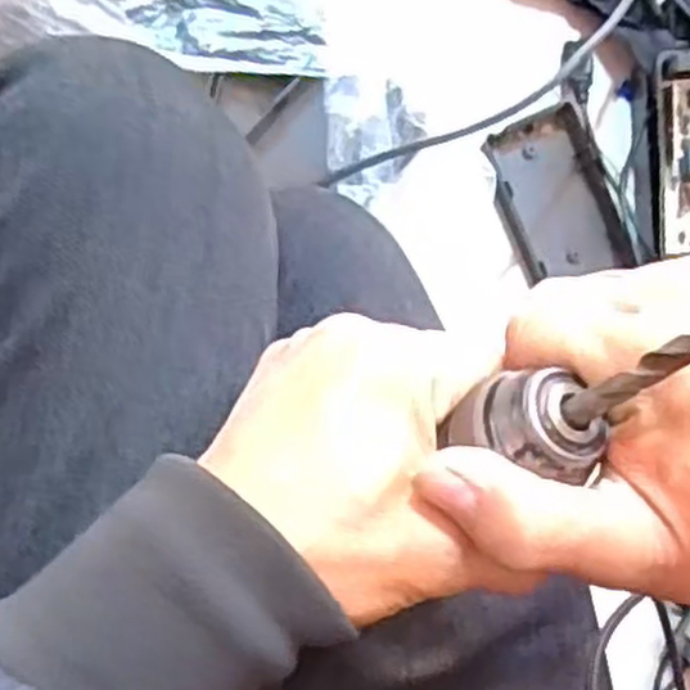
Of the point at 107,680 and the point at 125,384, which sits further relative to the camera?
the point at 125,384

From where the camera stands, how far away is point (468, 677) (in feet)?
1.24

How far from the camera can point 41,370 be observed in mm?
318

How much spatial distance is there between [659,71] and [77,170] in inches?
22.64

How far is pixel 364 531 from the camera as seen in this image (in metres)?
0.26

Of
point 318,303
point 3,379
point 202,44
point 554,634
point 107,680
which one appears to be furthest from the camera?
point 202,44

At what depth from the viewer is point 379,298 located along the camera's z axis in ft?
1.52

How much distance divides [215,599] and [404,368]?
0.08 m

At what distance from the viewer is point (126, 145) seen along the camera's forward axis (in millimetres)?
335

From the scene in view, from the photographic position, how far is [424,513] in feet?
0.87

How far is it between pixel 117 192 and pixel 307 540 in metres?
0.14

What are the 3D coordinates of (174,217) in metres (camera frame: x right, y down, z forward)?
(-0.056, -0.040, 0.334)

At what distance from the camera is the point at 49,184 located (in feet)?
1.08

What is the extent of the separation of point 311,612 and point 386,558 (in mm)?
25

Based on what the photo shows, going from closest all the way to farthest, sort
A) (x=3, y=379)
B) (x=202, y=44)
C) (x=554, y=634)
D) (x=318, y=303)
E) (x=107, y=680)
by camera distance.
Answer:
(x=107, y=680) → (x=3, y=379) → (x=554, y=634) → (x=318, y=303) → (x=202, y=44)

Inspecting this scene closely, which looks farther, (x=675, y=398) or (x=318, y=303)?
(x=318, y=303)

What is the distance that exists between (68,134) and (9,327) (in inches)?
2.60

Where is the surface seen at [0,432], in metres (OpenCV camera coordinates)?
(-0.111, 0.030, 0.319)

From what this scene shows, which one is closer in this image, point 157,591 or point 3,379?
point 157,591

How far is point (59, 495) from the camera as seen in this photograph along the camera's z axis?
1.029 ft

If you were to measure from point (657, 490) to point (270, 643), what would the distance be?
0.11m

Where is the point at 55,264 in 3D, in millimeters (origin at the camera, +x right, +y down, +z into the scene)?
(-92, -24, 322)

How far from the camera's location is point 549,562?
24.8cm
